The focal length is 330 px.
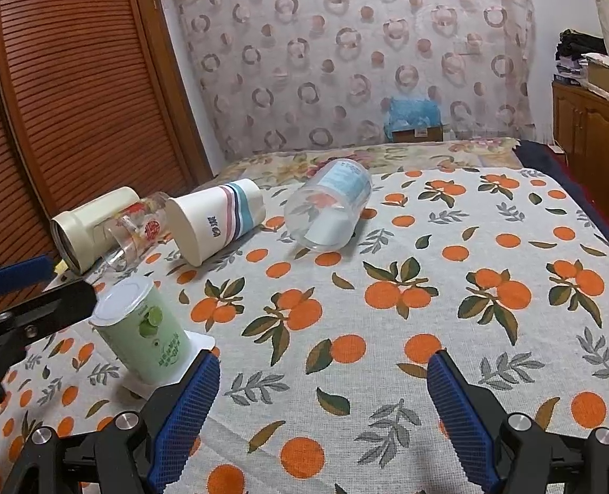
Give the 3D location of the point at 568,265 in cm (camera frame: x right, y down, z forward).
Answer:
(19.1, 0.9, 18.1)

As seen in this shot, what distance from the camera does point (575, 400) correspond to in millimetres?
105

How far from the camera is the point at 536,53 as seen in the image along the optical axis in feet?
4.582

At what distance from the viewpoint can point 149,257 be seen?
0.359 meters

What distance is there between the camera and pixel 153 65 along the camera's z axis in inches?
45.84

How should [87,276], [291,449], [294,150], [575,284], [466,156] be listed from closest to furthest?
[291,449], [575,284], [87,276], [466,156], [294,150]

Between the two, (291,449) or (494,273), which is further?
(494,273)

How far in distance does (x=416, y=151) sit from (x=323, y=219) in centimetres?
114.8

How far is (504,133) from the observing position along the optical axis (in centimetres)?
172.1

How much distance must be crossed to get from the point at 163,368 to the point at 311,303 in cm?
10.8

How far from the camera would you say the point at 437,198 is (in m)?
0.306

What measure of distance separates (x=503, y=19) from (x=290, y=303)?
2.170 metres

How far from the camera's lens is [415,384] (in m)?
0.148

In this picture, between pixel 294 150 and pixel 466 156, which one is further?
pixel 294 150

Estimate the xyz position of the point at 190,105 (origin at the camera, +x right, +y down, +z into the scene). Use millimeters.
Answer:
(-847, -1052, 2154)

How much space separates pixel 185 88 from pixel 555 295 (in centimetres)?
247.8

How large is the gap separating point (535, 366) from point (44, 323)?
233 millimetres

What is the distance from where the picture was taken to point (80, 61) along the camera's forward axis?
81.4cm

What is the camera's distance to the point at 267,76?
2006 mm

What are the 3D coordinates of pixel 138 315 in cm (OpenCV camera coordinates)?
(-9.4, 3.7, 16.4)

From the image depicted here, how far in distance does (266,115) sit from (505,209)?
214.9 cm

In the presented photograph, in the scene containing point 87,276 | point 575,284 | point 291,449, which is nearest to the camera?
point 291,449

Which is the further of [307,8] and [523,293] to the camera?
[307,8]
